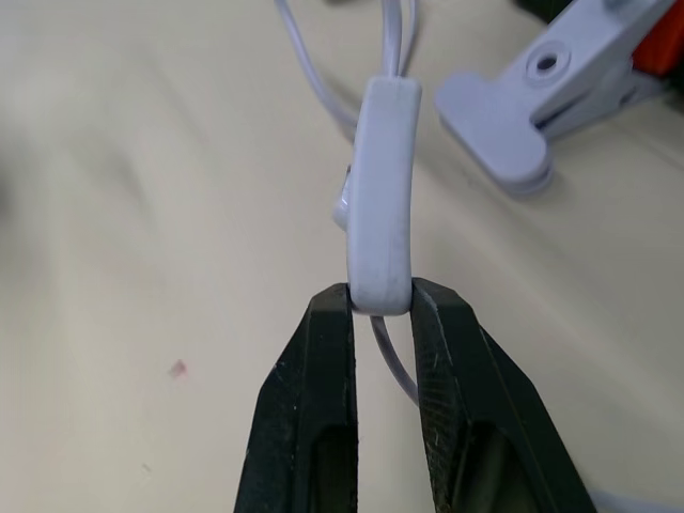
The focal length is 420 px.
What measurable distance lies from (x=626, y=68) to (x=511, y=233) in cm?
7.2

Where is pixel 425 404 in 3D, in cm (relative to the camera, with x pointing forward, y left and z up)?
(7.9, -1.7, -2.8)

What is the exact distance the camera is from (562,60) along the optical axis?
15.1cm

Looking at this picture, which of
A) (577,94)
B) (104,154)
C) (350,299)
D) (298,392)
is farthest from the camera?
(104,154)

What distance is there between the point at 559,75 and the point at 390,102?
0.287ft

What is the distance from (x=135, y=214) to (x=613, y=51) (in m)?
0.24

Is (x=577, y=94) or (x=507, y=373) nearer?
(x=507, y=373)

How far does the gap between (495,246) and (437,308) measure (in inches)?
4.15

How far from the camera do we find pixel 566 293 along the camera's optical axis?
0.514ft

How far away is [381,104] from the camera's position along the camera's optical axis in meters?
0.10

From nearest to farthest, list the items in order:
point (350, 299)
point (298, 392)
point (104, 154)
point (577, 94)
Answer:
1. point (298, 392)
2. point (350, 299)
3. point (577, 94)
4. point (104, 154)

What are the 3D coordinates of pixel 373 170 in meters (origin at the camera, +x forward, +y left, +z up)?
(0.097, -0.008, 0.020)

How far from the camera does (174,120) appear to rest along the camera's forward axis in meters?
0.27

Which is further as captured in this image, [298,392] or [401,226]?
[401,226]

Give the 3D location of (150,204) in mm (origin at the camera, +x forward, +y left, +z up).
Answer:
(244, 108, 30)

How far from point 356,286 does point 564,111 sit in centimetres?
12.8

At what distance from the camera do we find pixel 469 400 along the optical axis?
2.44 inches

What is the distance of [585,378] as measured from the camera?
14.1 centimetres

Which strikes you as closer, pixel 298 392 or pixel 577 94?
pixel 298 392

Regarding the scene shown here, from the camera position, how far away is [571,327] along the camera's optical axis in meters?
0.15

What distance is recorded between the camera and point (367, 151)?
0.323ft

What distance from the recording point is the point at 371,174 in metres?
0.10
